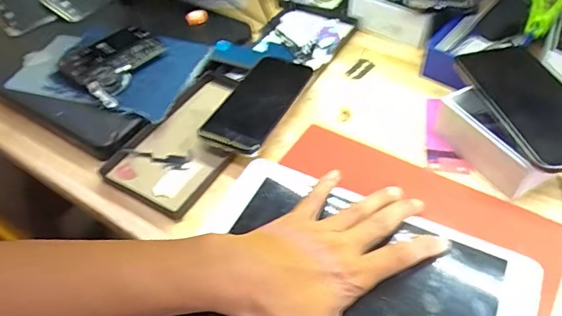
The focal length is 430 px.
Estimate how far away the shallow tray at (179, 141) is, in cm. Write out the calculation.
Endpoints: (117, 189), (235, 84)
Real span: about 15.8 cm
Span in pixels = sqrt((235 - 117)^2 + (189 - 84)^2) = 158 px
Depth = focal length * real span / span in pixels = 430 * 15.8 / 158 = 43.0 cm
